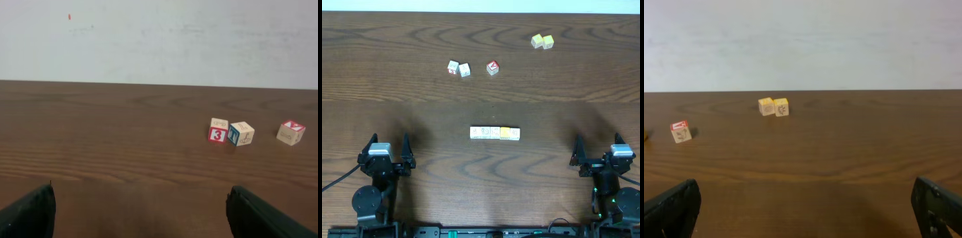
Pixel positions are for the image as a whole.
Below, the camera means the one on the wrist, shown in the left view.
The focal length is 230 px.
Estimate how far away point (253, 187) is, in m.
0.315
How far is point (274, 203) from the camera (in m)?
0.293
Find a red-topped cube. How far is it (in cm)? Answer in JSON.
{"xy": [290, 131], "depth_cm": 38.9}
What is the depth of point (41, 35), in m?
0.554
